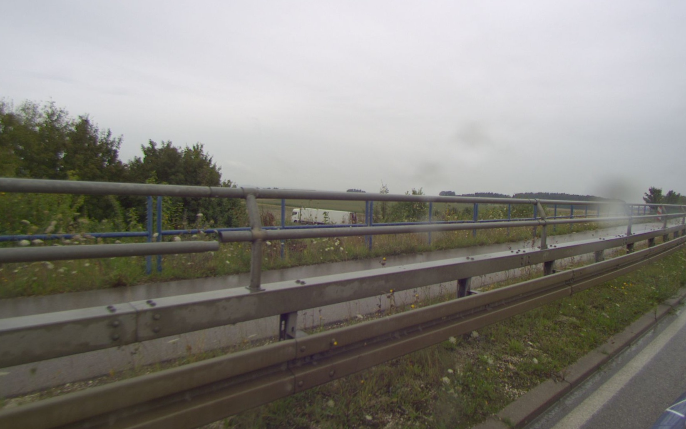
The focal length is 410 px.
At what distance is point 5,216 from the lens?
10281mm

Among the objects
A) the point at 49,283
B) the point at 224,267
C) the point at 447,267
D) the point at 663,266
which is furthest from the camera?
the point at 663,266

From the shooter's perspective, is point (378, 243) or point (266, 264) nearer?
point (266, 264)

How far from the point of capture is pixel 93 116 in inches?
941

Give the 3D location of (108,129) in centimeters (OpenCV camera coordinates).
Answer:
(-1272, -442, 2252)

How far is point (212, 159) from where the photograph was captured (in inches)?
1097

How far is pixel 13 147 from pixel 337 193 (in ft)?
71.3

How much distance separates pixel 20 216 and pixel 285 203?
8.24 m

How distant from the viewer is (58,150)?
71.0 feet

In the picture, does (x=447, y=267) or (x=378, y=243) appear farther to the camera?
(x=378, y=243)

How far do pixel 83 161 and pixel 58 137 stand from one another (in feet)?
5.29

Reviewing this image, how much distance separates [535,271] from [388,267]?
2.29 meters

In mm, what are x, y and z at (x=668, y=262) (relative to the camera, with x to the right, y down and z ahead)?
(7220, 1022, 9101)

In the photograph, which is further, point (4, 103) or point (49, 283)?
point (4, 103)

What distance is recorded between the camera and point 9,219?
10.4m

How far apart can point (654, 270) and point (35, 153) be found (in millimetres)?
25005

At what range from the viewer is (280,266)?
6.70 m

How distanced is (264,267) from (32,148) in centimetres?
1958

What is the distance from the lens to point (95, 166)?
70.1ft

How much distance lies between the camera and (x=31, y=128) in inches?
817

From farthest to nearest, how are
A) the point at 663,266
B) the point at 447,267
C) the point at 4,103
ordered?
the point at 4,103
the point at 663,266
the point at 447,267

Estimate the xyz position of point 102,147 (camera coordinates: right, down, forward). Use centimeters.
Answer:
(-1256, -338, 2169)

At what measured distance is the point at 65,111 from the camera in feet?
71.7
